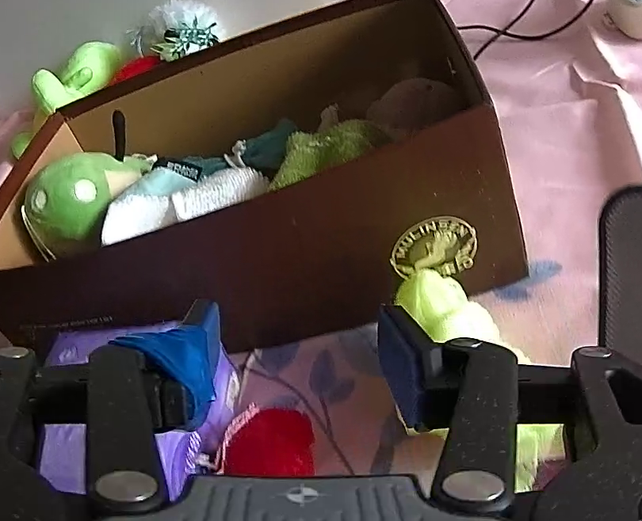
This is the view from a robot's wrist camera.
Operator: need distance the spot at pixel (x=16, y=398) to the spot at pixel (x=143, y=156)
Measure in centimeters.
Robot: Approximately 42.1 centimeters
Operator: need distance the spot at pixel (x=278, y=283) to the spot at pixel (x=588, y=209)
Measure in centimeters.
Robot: Approximately 18.9 centimeters
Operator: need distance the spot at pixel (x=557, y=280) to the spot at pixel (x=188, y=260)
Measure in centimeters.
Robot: Approximately 19.3 centimeters
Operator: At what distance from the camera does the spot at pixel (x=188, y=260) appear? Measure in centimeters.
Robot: Approximately 28.0 centimeters
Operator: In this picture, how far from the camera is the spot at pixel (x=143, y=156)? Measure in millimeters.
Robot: Approximately 469 millimeters
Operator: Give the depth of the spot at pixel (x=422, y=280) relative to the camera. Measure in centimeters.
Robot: Approximately 27.2 centimeters
